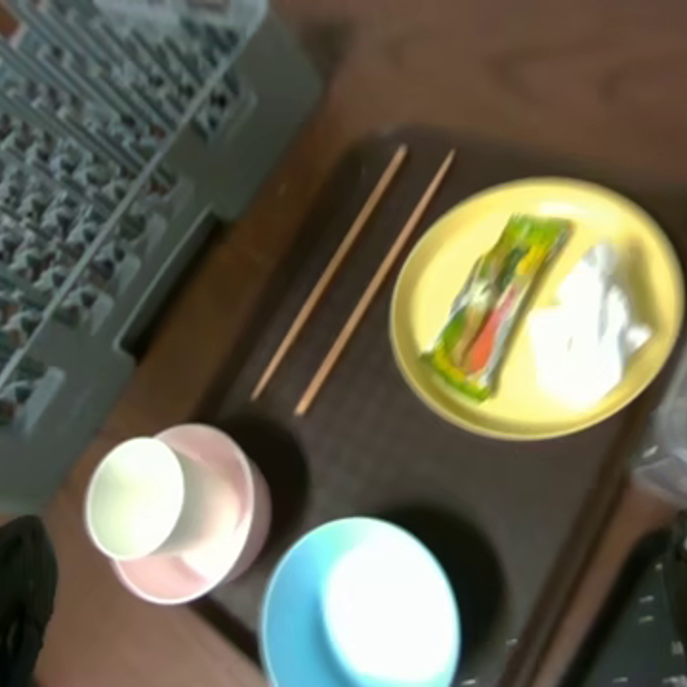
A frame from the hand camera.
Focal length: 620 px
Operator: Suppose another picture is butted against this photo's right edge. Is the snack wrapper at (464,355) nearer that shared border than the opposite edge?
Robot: yes
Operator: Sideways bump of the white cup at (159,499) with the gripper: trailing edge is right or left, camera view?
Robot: right
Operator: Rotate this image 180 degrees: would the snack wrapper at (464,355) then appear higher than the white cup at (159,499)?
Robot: no
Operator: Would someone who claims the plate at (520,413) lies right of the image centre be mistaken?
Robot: no
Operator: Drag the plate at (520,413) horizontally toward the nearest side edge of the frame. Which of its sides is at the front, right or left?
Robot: right
